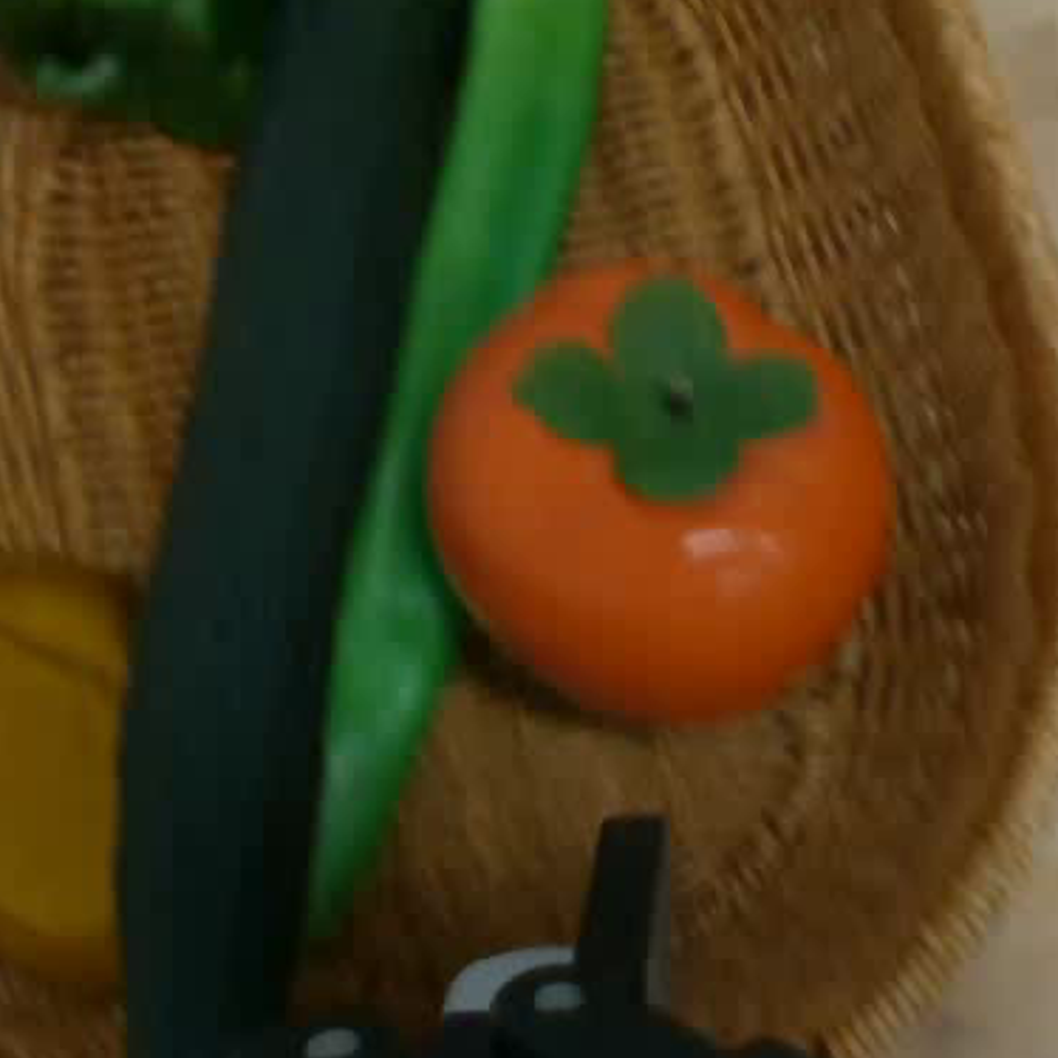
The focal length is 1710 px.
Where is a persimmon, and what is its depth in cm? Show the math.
Pixel: (663, 479)
Edge pixels: (462, 368), (849, 623)
Size in pixels = √((849 − 462)² + (623 − 368)²) = 463 px
Physical size ≈ 8.6 cm
Depth = focal length × physical size ÷ size in pixels = 1710 × 8.6 ÷ 463 = 31.8 cm
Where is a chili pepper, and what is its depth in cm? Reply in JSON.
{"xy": [538, 35], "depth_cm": 36.7}
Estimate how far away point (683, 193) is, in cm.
38.5
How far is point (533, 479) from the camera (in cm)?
30.1
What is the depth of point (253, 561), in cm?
31.6
